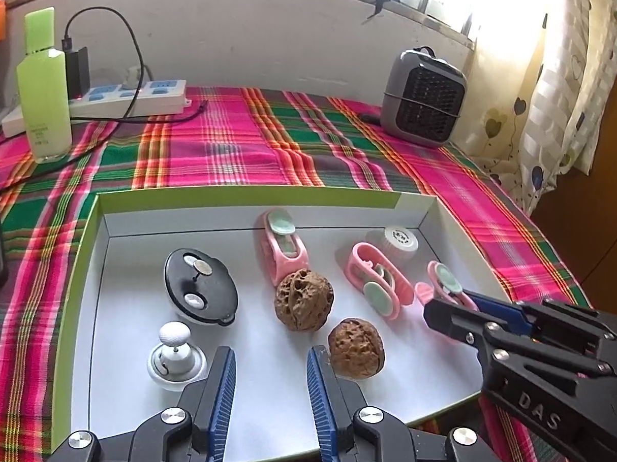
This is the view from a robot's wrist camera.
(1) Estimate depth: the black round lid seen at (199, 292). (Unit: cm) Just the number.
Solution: 14.7
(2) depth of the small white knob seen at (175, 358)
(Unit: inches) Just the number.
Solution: 4.8
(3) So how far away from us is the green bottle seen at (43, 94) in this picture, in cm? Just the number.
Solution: 18.8
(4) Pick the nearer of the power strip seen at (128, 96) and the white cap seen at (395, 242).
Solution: white cap
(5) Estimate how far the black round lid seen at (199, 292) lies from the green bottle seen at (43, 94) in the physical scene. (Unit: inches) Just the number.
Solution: 9.5
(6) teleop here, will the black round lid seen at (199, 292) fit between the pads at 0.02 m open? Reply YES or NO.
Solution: NO
